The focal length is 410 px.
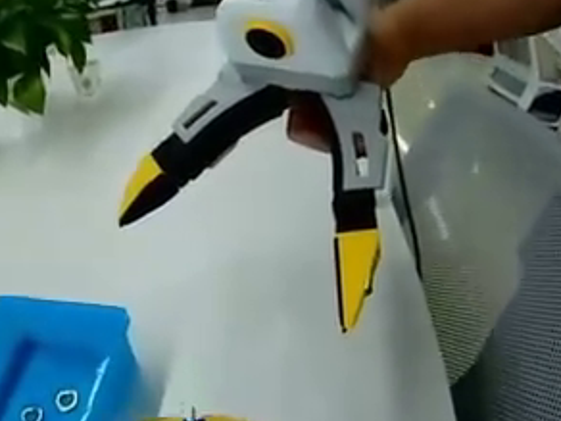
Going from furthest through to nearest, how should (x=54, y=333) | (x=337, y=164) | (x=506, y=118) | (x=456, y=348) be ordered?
(x=506, y=118)
(x=456, y=348)
(x=54, y=333)
(x=337, y=164)

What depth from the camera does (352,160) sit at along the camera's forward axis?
0.22m

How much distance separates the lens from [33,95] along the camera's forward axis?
0.56m

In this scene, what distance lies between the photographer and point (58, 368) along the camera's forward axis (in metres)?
0.27

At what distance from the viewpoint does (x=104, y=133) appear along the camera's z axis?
25.08 inches

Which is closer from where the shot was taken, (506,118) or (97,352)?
(97,352)

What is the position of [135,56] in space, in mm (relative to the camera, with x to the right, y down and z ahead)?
(-428, -486, 1138)

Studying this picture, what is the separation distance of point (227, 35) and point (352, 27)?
0.222ft

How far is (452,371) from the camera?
0.31 m

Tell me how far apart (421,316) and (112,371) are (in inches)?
9.85

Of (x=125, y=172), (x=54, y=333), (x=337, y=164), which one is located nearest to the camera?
(x=337, y=164)

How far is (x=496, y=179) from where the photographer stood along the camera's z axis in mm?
349

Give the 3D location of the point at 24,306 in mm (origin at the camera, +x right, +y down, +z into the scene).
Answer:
(-194, 74, 260)

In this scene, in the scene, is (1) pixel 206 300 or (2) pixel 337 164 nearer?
(2) pixel 337 164

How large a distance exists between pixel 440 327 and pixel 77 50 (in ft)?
2.28

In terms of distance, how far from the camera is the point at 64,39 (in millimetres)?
561

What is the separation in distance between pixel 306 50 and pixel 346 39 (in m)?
0.03

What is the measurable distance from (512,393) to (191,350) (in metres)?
0.25

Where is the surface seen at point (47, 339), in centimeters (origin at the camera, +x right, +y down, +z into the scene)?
(-18.5, 10.5, 27.7)

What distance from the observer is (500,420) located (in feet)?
0.77

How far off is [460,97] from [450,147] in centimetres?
5.9

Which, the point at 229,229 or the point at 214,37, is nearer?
the point at 229,229

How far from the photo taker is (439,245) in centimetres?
39.4
